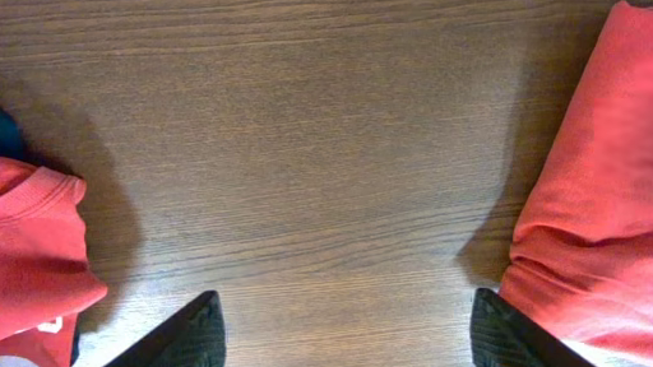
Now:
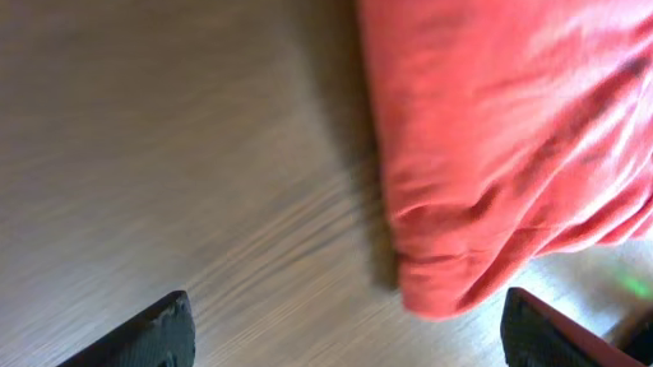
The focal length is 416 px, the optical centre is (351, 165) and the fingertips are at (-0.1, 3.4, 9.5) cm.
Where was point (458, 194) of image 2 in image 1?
[584, 230]
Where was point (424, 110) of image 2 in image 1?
[596, 150]
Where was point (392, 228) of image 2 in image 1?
[518, 236]
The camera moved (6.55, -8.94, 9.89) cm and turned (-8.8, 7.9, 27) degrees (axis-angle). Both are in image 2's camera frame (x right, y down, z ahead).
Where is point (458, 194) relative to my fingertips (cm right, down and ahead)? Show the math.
In image 1: (584, 230)
Lens distortion: small
Corrected for the turn = (584, 230) rotated by (8.8, -7.9, -27) degrees = (506, 73)
Disparity in y = 73 − 194 = -121 px
Pixels from centre = 73 − 165 = -92 px
Depth = (focal length × move down − pixels from centre × move ahead) ÷ disparity = (416 × (-8.94) − (-92) × 9.89) ÷ (-121) = (-3719.04 − (-909.88)) ÷ (-121) = -2809.16 ÷ (-121) = 23.2 cm
Right of the camera = (x − centre x) × depth ÷ focal length = (458 − 351) × 23.2 ÷ 416 = 6.0 cm
Down from the camera = (y − centre y) × depth ÷ focal length = (194 − 165) × 23.2 ÷ 416 = 1.6 cm
From the fingertips = (right, down, depth) − fingertips = (6.0, 1.6, 23.2) − (-0.1, 3.4, 9.5) = (6.1, -1.8, 13.7) cm
Is that point where the fingertips would close? no
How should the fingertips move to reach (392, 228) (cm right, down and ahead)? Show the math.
In image 1: (518, 236)
Lens distortion: small
Corrected for the turn = (518, 236) rotated by (8.8, -7.9, -27) degrees = (455, 105)
Disparity in y = 105 − 228 = -123 px
Pixels from centre = 105 − 165 = -60 px
Depth = (focal length × move down − pixels from centre × move ahead) ÷ disparity = (416 × (-8.94) − (-60) × 9.89) ÷ (-123) = (-3719.04 − (-593.4)) ÷ (-123) = -3125.64 ÷ (-123) = 25.4 cm
Right of the camera = (x − centre x) × depth ÷ focal length = (392 − 351) × 25.4 ÷ 416 = 2.5 cm
Down from the camera = (y − centre y) × depth ÷ focal length = (228 − 165) × 25.4 ÷ 416 = 3.8 cm
From the fingertips = (right, down, depth) − fingertips = (2.5, 3.8, 25.4) − (-0.1, 3.4, 9.5) = (2.6, 0.4, 15.9) cm
Is that point where the fingertips would close? no
